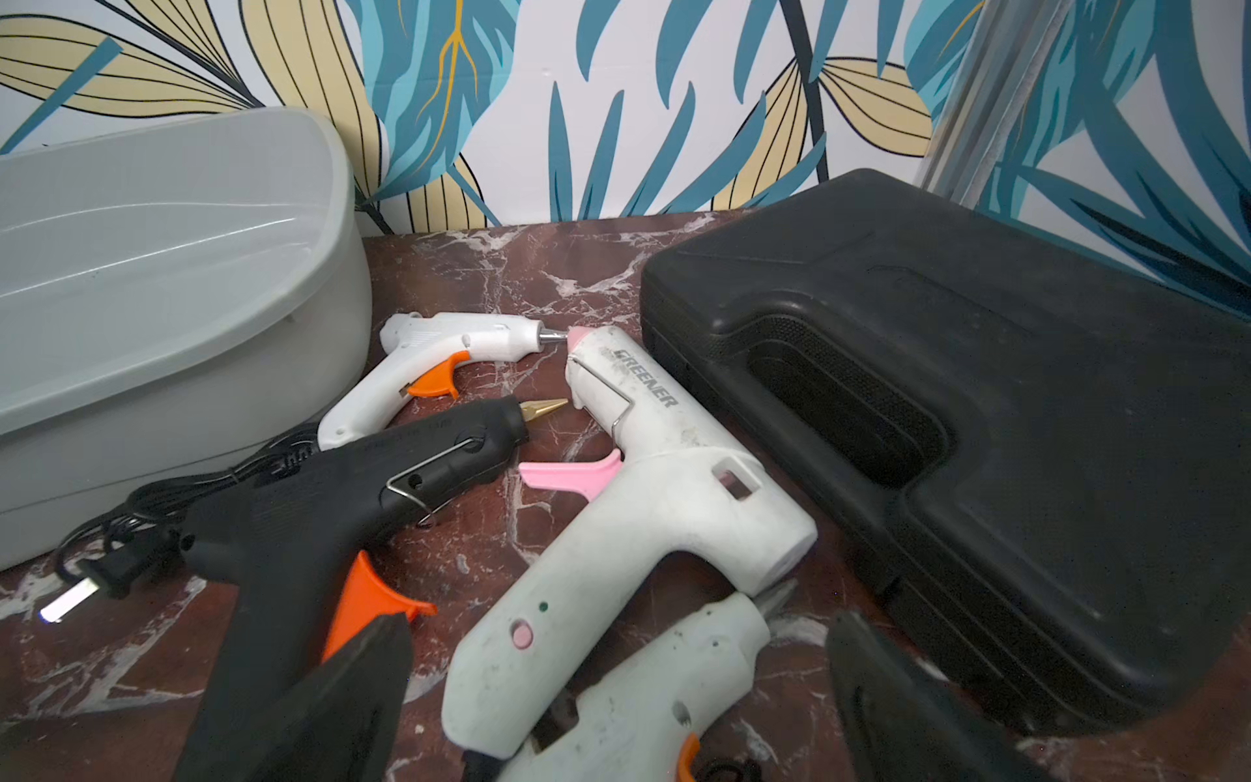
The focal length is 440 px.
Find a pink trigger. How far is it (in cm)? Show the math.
Location: (584, 476)
Endpoints: (528, 486), (618, 472)
Size in the image = sqrt((618 - 528)**2 + (486 - 472)**2) = 91 px
Real size ~ 4.2 cm
Distance from the camera = focal length * real size / size in the image = 440 * 4.2 / 91 = 20.3 cm
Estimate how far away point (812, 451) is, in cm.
17.9
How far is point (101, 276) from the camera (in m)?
0.362
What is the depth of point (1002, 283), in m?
0.205
